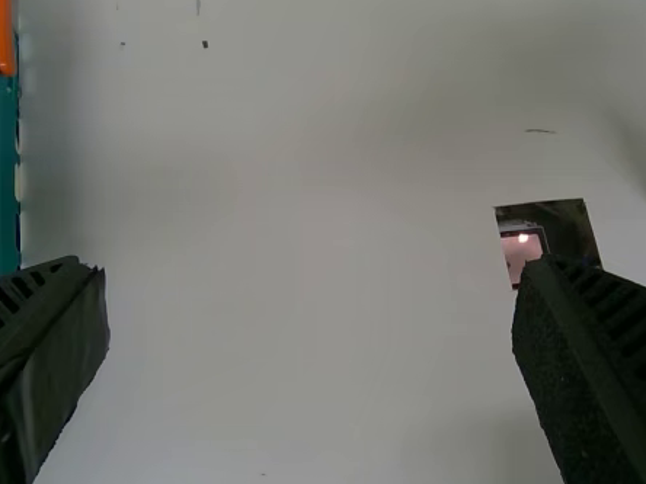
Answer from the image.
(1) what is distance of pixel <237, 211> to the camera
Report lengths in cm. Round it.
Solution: approx. 38 cm
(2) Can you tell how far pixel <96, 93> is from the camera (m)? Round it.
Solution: approx. 0.40 m
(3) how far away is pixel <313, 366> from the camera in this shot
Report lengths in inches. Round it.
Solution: approx. 14 in
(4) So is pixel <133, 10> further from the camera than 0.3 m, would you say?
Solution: yes
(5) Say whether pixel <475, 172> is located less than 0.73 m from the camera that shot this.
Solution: yes
